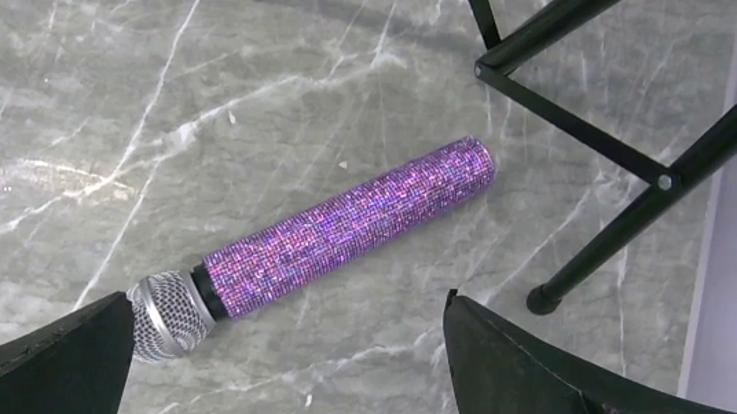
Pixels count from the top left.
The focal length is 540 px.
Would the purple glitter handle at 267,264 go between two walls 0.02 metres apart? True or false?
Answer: false
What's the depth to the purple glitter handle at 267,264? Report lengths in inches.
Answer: 12.0 inches
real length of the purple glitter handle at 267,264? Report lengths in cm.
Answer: 18.1 centimetres
